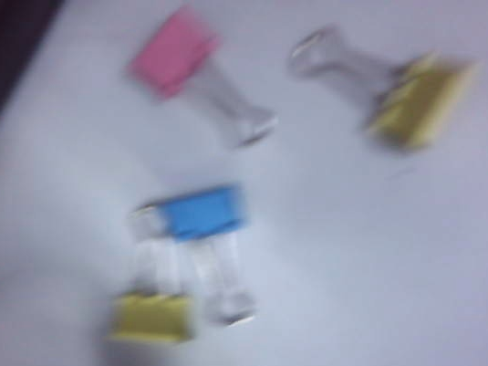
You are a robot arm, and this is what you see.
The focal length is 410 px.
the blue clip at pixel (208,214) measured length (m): 0.026
